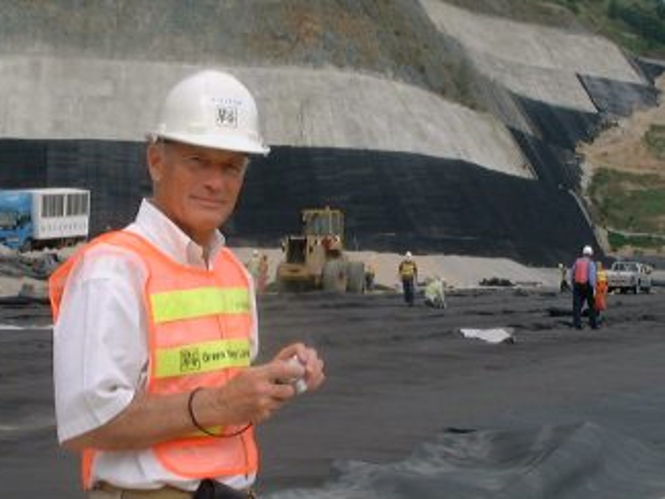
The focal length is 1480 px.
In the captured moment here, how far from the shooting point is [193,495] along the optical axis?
3.25m

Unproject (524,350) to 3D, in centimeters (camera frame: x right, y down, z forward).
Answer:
(303, 160, 2318)

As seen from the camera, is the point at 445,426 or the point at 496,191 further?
the point at 496,191

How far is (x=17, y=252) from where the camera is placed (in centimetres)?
4507

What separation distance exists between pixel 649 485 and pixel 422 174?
162ft

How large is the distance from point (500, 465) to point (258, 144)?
21.8 ft

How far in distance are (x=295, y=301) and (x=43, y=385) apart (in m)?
21.7

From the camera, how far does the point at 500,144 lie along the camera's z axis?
70328 mm

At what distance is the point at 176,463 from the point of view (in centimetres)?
323

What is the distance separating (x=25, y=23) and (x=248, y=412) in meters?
57.3

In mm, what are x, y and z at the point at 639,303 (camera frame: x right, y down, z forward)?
(9594, 1698, 45869)

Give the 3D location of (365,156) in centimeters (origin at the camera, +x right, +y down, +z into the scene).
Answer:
(128, -363, 5765)

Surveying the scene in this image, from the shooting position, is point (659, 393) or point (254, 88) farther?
point (254, 88)

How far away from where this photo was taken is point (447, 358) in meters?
20.9

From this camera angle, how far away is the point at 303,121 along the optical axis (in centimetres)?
5825

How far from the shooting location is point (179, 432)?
10.5 ft

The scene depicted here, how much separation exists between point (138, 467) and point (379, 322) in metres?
26.3

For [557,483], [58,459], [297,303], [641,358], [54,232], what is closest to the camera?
[557,483]

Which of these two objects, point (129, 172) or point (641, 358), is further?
point (129, 172)

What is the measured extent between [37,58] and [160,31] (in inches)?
200

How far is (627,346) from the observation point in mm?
24565

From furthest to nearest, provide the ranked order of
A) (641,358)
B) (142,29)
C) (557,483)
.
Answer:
1. (142,29)
2. (641,358)
3. (557,483)

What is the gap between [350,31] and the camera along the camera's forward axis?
63610 mm
